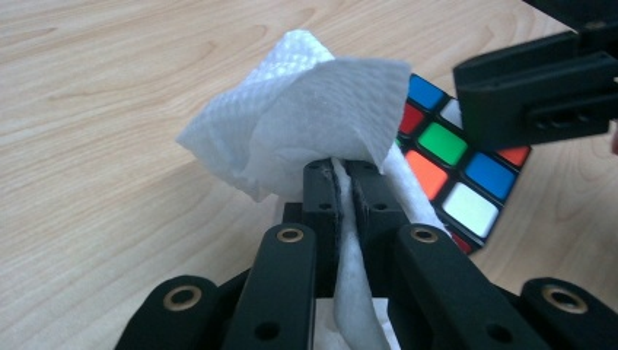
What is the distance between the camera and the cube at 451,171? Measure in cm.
Roughly 10.4 centimeters from the viewpoint.
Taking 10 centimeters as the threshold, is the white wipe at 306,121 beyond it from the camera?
no
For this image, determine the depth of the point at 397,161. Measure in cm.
About 8.6 centimeters from the camera.
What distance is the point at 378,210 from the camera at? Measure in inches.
Looks like 2.8 inches.
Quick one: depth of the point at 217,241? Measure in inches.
Looks like 5.4 inches.
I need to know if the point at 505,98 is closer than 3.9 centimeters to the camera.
no
